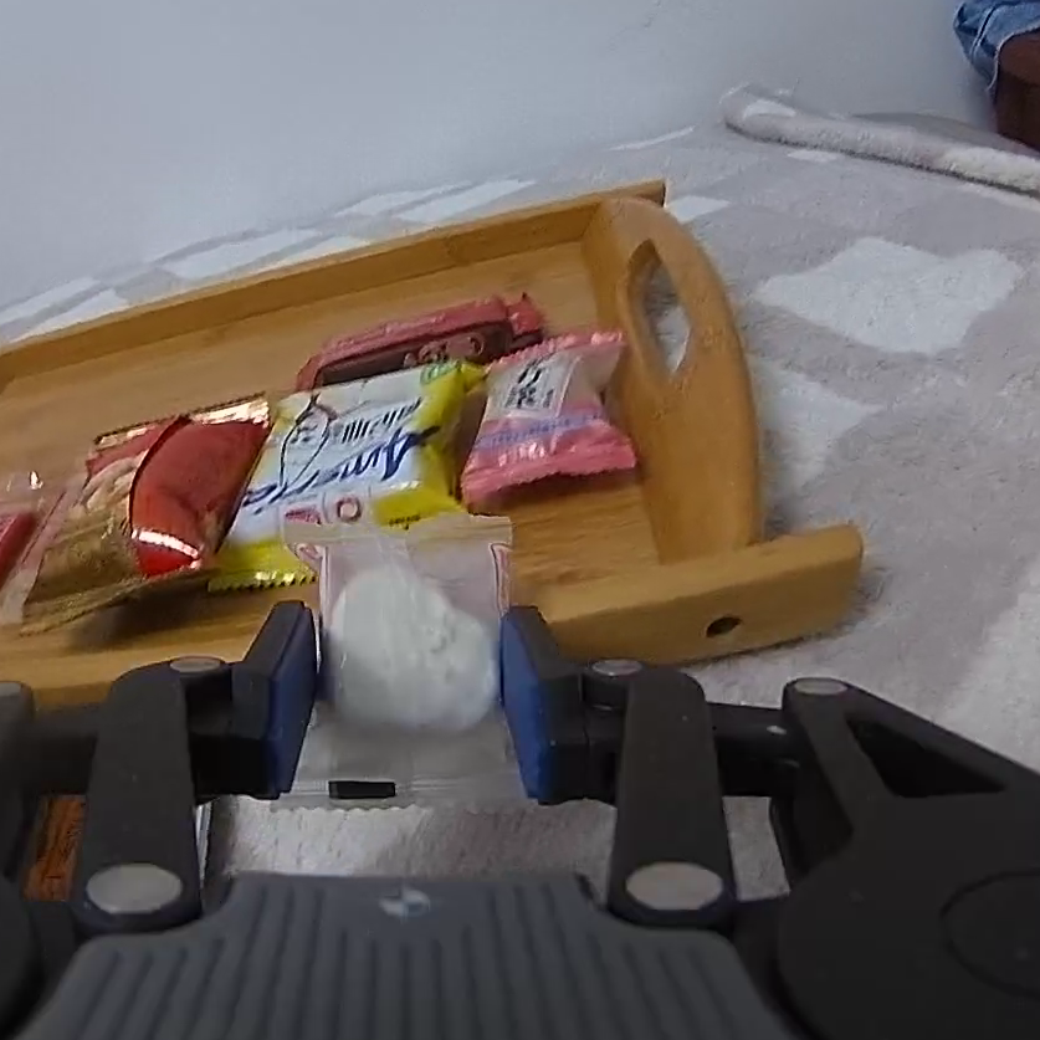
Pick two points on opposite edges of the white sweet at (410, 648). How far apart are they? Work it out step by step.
Physical span ≈ 2.5 cm
Edges: (410, 567), (410, 728)
Span in the image = 728 − 567 = 161 px
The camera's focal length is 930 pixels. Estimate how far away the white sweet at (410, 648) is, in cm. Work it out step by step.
Depth = focal length × physical span / span in the image = 930 × 2.5 / 161 = 14.4 cm
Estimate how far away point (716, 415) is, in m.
0.221
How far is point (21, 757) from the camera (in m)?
0.081
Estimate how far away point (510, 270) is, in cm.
39.6
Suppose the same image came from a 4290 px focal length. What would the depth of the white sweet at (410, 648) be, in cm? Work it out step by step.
Depth = focal length × physical span / span in the image = 4290 × 2.5 / 161 = 66.6 cm
